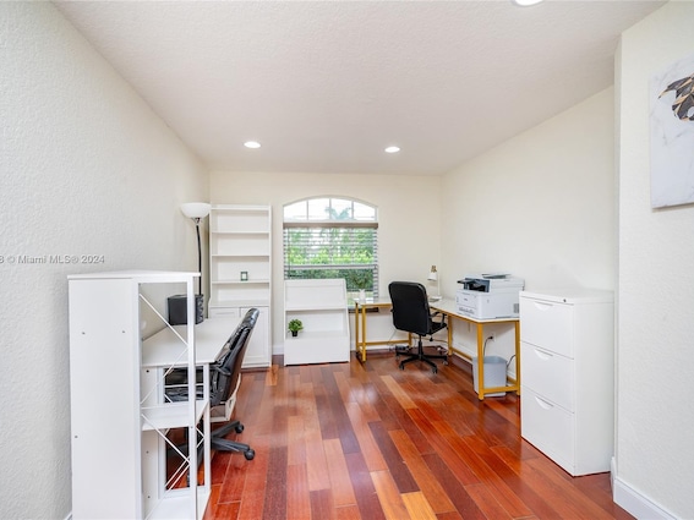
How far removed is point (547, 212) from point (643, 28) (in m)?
1.43

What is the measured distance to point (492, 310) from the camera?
3.01 metres

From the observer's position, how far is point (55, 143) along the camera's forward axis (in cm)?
138

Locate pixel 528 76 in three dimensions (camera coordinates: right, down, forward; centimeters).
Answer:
(116, -118, 203)

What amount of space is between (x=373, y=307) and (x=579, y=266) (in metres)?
2.47

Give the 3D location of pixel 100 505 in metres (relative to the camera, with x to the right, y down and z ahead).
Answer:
(-1.12, 1.12, 1.39)

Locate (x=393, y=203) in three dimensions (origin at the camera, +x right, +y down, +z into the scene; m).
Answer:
(0.67, -0.82, 4.57)

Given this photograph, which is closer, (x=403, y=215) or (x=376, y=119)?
(x=376, y=119)

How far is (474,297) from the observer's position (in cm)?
308

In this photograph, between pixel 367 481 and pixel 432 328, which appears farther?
pixel 432 328

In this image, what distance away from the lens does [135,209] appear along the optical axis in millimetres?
2083

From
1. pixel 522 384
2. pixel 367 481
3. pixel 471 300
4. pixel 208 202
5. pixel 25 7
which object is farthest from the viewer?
pixel 208 202

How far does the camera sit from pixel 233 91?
6.91 ft

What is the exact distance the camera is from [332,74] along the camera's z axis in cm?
193

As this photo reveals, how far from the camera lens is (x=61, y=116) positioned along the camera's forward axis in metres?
1.42

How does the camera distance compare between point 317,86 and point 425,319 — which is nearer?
point 317,86

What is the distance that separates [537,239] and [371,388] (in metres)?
2.13

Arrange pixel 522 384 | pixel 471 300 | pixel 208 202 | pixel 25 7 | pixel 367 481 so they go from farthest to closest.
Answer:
pixel 208 202, pixel 471 300, pixel 522 384, pixel 367 481, pixel 25 7

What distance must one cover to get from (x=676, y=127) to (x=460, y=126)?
1.59 meters

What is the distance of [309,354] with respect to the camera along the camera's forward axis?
3.90 metres

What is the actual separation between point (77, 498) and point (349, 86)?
264cm

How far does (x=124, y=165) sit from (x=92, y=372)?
4.16ft

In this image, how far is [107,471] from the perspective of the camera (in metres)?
1.40
